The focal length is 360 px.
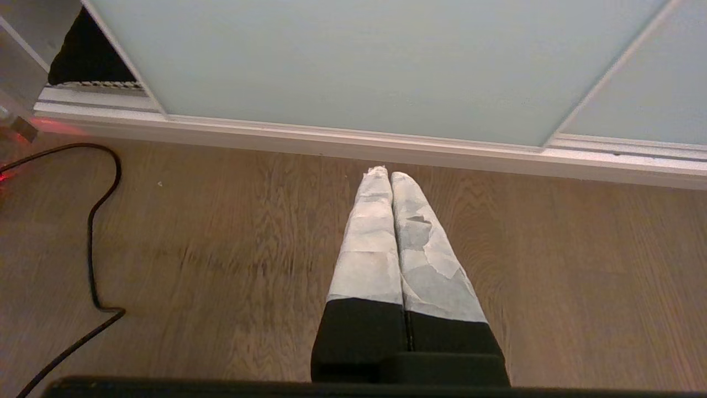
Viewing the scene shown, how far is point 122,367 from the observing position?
24.53 inches

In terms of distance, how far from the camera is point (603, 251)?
753 mm

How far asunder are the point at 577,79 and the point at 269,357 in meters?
0.717

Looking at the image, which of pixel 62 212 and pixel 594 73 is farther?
pixel 62 212

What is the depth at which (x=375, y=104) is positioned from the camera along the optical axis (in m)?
0.684

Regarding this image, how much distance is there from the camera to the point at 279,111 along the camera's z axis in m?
0.728

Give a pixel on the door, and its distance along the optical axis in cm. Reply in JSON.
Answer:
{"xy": [359, 61], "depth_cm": 59.1}

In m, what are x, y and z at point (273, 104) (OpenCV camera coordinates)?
(-0.166, -0.193, 0.708)

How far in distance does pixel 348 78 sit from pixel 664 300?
76.4 centimetres

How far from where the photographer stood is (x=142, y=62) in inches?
24.82

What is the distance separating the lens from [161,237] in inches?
28.54

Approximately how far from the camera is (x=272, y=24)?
0.541 metres

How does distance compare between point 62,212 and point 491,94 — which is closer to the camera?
point 491,94

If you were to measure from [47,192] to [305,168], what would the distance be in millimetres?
555

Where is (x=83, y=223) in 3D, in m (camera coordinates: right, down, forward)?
(-0.566, 0.046, 0.731)

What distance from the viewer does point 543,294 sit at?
0.708 meters

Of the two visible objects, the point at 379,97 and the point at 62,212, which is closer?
the point at 379,97

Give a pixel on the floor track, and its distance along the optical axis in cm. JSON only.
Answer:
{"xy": [386, 147], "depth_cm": 77.8}

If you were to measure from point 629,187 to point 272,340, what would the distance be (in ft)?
2.819
